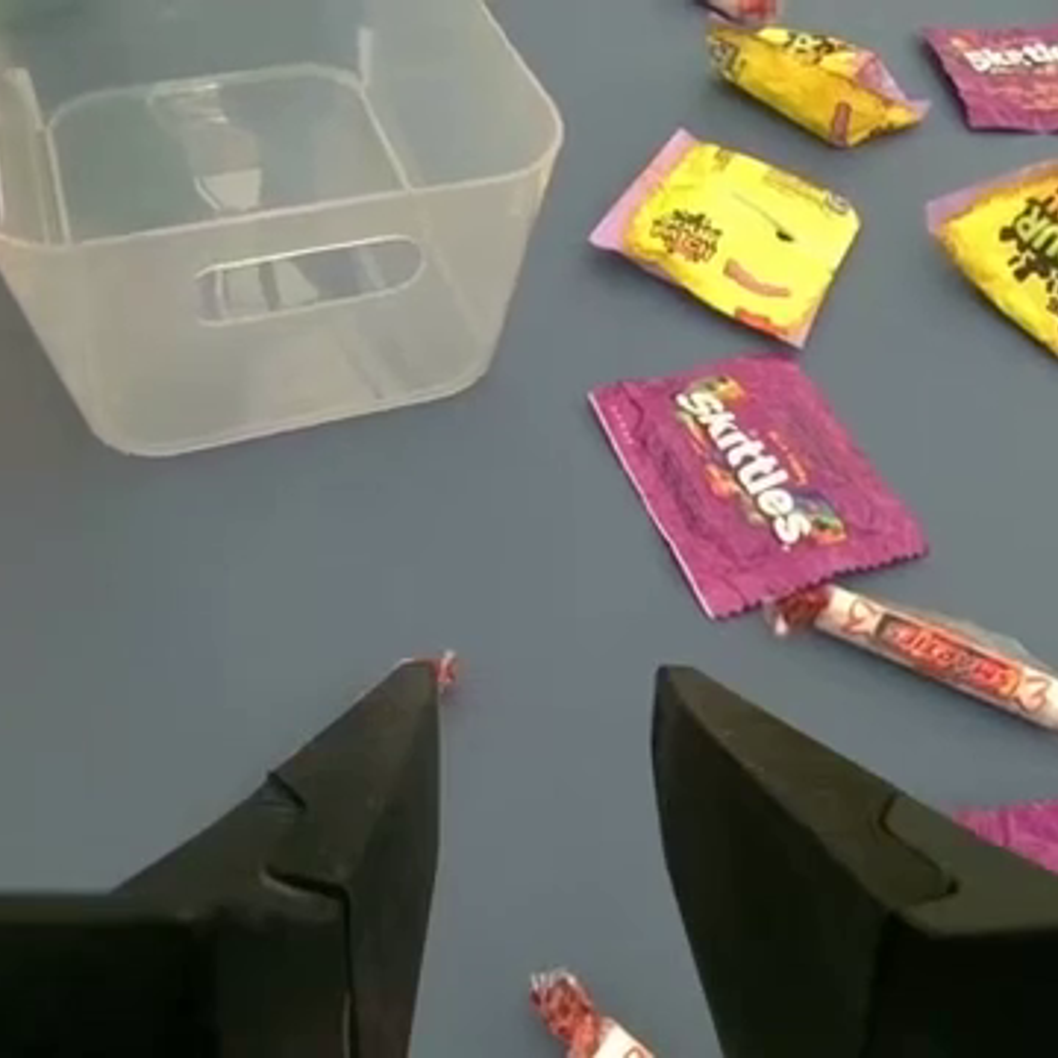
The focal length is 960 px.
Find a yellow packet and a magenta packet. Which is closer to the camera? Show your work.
Yellow packet: at (742, 233), depth: about 32.6 cm
Magenta packet: at (774, 509), depth: about 27.0 cm
Comparison: 27.0 < 32.6
Answer: magenta packet
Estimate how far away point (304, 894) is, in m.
0.056
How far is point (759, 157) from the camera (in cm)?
36.7
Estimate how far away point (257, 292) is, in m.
0.235
